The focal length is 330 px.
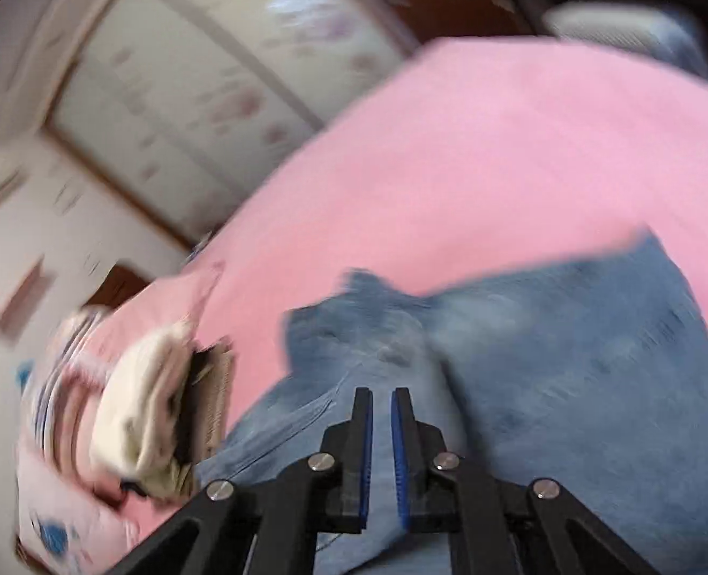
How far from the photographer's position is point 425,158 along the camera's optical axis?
47.5 cm

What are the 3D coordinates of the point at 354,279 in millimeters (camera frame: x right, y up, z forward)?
(1, 8, 324)

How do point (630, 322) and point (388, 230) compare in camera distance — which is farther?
point (388, 230)

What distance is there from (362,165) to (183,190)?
1948 mm

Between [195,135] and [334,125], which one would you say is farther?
[195,135]

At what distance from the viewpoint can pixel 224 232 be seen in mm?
1459

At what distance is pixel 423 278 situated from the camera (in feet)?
1.071

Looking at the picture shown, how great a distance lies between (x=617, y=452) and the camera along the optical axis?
11.5cm

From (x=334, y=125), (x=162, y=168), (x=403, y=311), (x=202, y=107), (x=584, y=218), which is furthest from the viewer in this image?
(x=162, y=168)

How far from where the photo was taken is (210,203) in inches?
85.23

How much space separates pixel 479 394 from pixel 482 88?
0.549 meters

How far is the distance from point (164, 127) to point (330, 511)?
7.875 feet

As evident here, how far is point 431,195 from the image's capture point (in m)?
0.403

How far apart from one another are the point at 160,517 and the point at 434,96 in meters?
1.074

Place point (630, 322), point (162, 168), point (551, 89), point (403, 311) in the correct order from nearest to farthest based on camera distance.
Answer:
point (630, 322) → point (403, 311) → point (551, 89) → point (162, 168)

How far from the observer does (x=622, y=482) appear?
103 millimetres

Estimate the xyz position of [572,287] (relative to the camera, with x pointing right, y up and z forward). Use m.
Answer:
(0.153, 0.002, 0.193)

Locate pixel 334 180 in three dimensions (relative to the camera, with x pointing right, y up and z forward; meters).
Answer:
(-0.046, 0.246, 0.724)

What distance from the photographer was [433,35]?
1906mm

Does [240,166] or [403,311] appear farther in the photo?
[240,166]

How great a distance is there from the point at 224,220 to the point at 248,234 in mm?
1392

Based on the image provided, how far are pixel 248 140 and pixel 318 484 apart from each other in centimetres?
218.9

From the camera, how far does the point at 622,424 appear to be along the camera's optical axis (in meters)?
0.121
